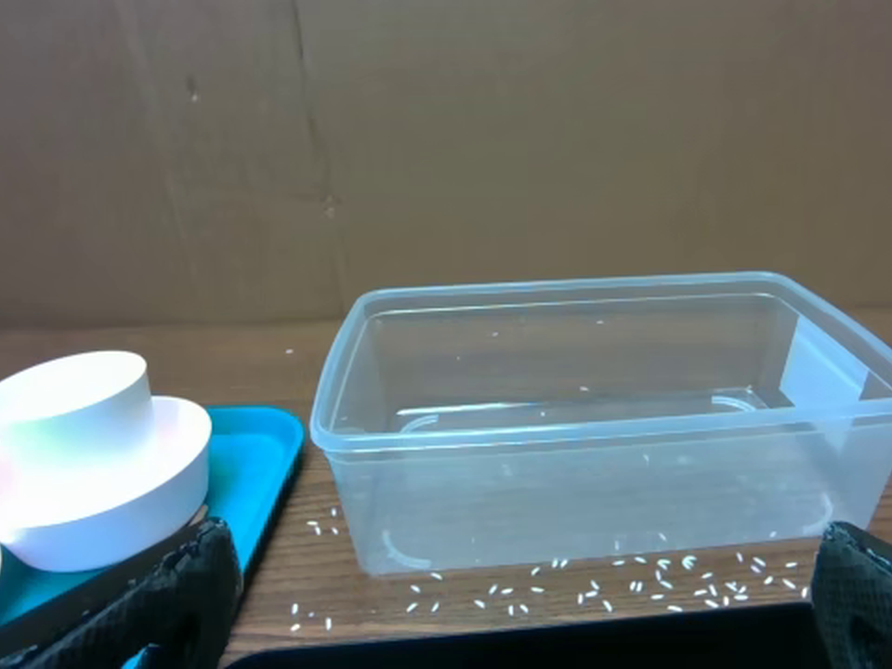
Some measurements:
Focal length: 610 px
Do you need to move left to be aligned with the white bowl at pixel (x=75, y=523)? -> Yes
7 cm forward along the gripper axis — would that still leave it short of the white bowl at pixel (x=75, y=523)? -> Yes
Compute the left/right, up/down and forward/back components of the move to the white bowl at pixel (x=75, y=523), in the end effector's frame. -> 22.1 cm to the left, 13.6 cm down and 15.4 cm forward
